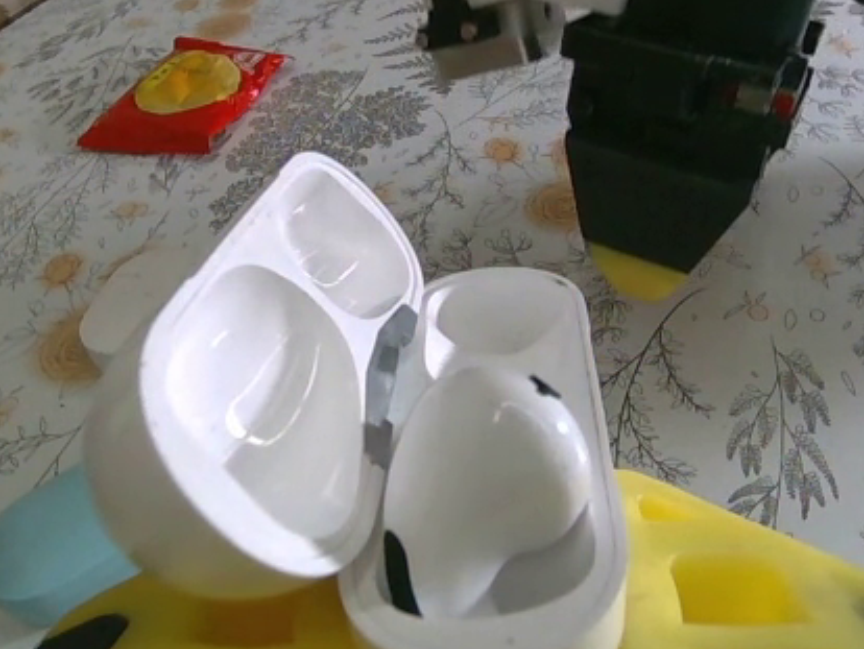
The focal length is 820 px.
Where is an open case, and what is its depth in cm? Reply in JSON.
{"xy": [497, 639], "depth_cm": 5.7}
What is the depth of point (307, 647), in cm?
6.4
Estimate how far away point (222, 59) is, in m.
0.484
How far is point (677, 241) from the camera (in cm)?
25.1
